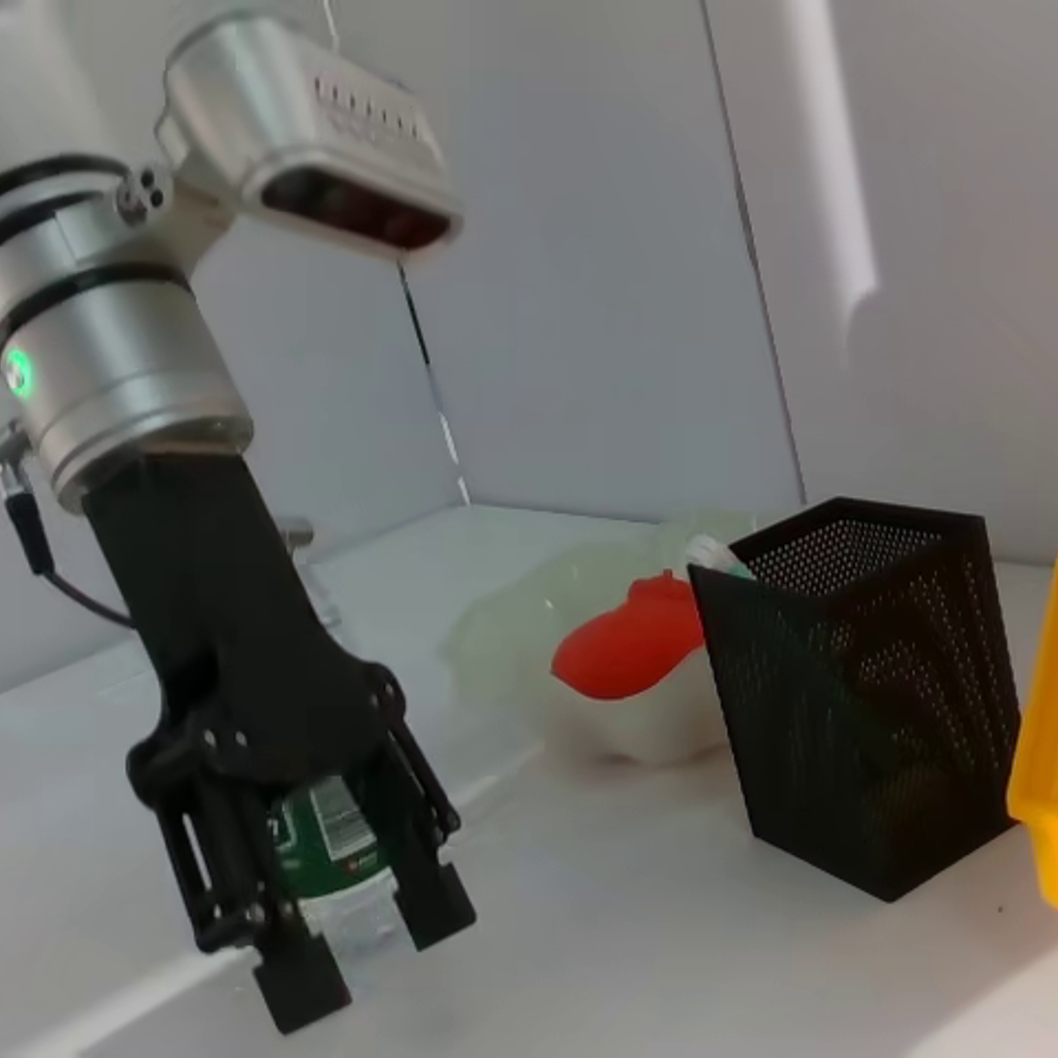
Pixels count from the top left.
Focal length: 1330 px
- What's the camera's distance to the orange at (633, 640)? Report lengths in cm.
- 56.5 cm
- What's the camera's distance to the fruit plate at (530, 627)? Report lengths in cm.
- 66.5 cm
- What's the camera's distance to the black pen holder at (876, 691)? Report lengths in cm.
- 42.1 cm
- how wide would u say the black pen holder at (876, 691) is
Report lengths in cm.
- 9.7 cm
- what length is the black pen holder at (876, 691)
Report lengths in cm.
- 13.8 cm
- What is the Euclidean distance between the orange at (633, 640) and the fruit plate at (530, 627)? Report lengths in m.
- 0.110 m
